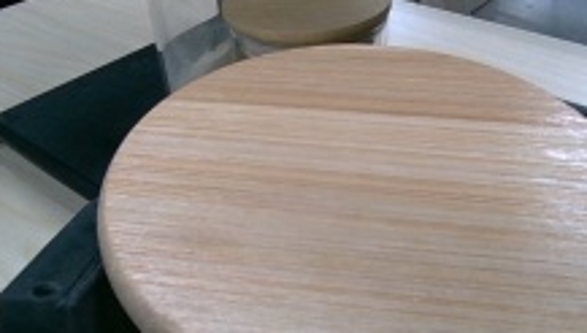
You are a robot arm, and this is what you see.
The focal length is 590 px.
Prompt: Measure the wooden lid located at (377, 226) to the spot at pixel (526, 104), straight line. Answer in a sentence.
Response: My estimate is 3.6 cm.

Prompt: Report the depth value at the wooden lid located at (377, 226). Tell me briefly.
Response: 6.9 cm from the camera.

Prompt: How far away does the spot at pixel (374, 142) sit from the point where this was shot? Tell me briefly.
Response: About 8.1 cm from the camera.

